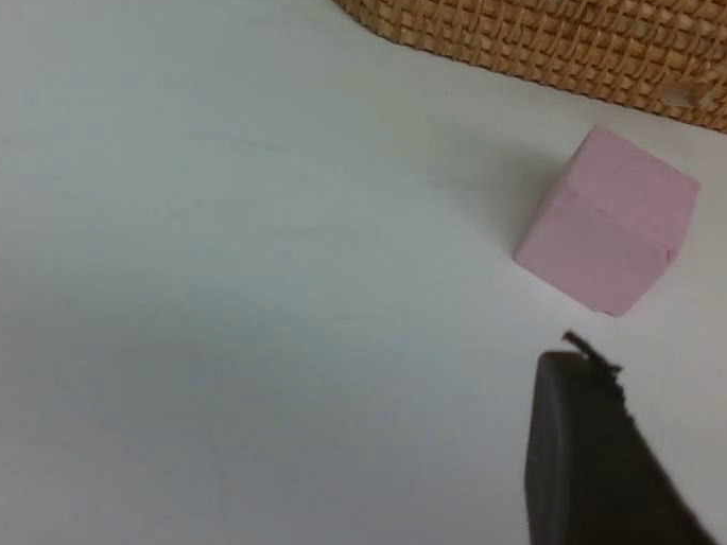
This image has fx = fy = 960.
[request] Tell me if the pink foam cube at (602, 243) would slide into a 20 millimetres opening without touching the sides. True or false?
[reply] False
